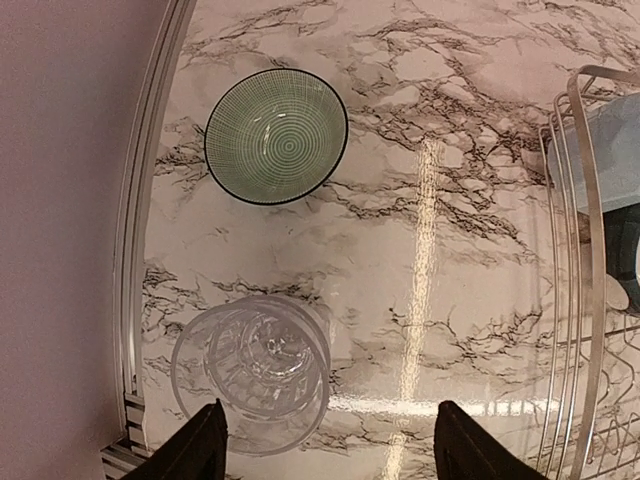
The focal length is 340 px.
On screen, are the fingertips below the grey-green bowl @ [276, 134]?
Yes.
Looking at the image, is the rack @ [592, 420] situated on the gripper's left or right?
Going by the photo, right.
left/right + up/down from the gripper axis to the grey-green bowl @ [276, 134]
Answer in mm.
It's 46 mm left and 58 mm up in the gripper's frame.
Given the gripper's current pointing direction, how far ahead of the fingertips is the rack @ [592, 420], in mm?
Around 32 mm to go.
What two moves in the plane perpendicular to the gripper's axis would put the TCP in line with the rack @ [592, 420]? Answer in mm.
To center the rack @ [592, 420] on the tool axis, the gripper moves 178 mm right and 85 mm down.
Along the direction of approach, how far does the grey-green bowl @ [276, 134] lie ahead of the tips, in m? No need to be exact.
About 0.24 m, forward only.
